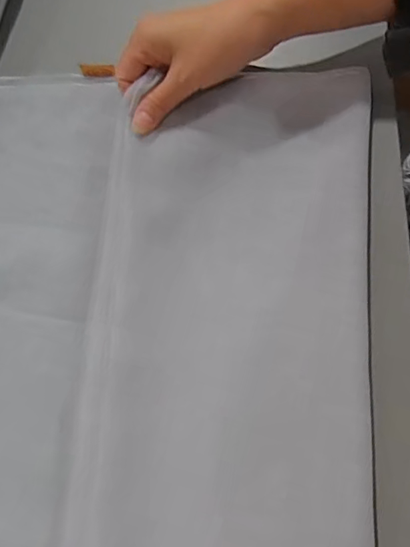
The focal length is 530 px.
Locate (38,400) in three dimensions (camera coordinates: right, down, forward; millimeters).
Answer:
(-116, 86, 432)

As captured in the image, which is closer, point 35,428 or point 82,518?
point 82,518

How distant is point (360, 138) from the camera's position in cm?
39.1

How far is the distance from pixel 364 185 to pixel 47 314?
0.847 ft

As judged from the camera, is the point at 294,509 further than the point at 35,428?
No

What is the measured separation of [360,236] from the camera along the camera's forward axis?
0.38 m

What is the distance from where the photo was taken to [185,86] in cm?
37.4

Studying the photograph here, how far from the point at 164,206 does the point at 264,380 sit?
0.14m

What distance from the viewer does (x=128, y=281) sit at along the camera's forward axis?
0.40m

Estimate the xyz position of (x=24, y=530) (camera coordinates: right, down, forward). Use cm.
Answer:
(-11.5, 16.5, 41.9)

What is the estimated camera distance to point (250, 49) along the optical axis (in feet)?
1.17

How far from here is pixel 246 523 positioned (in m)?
0.37

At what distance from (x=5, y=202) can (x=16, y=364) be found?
4.95 inches

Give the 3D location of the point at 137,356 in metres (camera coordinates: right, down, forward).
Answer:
(-0.043, 0.053, 0.391)

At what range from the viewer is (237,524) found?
1.215ft

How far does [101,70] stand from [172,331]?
230 mm

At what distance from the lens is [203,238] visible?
0.40 meters

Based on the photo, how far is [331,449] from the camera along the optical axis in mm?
366

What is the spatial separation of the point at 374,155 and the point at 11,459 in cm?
34.7

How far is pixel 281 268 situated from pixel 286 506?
0.491 ft

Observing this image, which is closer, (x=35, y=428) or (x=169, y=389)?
(x=169, y=389)
